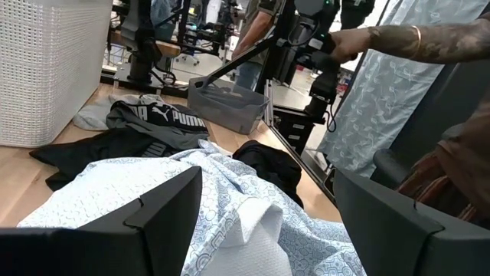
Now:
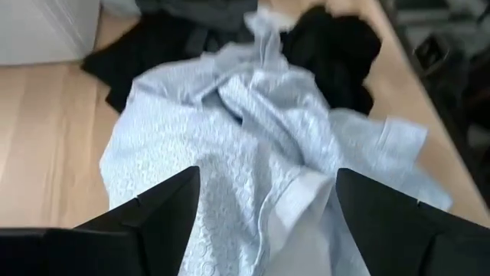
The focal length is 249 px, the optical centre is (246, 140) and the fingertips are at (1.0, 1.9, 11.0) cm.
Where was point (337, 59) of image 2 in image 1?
[271, 172]
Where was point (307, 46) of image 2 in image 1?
[248, 158]
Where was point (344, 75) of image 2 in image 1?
[278, 180]
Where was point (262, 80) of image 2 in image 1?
[218, 156]
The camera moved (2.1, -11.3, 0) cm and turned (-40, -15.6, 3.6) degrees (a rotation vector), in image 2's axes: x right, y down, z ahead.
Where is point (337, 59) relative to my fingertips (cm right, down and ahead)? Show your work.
In image 1: (271, 172)
Lens distortion: small
Corrected for the turn = (271, 172) rotated by (40, 15.6, -3.6) degrees = (354, -31)
Disparity in y = -31 − 59 = -90 px
Pixels from centre = -31 − 140 = -171 px
Depth = (focal length × move down − pixels from centre × move ahead) ÷ disparity = (249 × (-11.3) − (-171) × 0) ÷ (-90) = (-2813.7 − 0) ÷ (-90) = -2813.7 ÷ (-90) = 31.3 cm
Right of the camera = (x − centre x) × depth ÷ focal length = (337 − 246) × 31.3 ÷ 249 = 11.4 cm
Down from the camera = (y − centre y) × depth ÷ focal length = (59 − 140) × 31.3 ÷ 249 = -10.2 cm
Offset = (right, down, depth) − fingertips = (11.4, -10.2, 31.3) − (1.0, 1.9, 11.0) = (10.4, -12.1, 20.3) cm
Between the fingers? no
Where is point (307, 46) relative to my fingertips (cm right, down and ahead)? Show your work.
In image 1: (248, 158)
Lens distortion: small
Corrected for the turn = (248, 158) rotated by (40, 15.6, -3.6) degrees = (325, -48)
Disparity in y = -48 − 46 = -94 px
Pixels from centre = -48 − 140 = -188 px
Depth = (focal length × move down − pixels from centre × move ahead) ÷ disparity = (249 × (-11.3) − (-188) × 0) ÷ (-94) = (-2813.7 − 0) ÷ (-94) = -2813.7 ÷ (-94) = 29.9 cm
Right of the camera = (x − centre x) × depth ÷ focal length = (307 − 246) × 29.9 ÷ 249 = 7.3 cm
Down from the camera = (y − centre y) × depth ÷ focal length = (46 − 140) × 29.9 ÷ 249 = -11.3 cm
Offset = (right, down, depth) − fingertips = (7.3, -11.3, 29.9) − (1.0, 1.9, 11.0) = (6.3, -13.2, 18.9) cm
Between the fingers? no
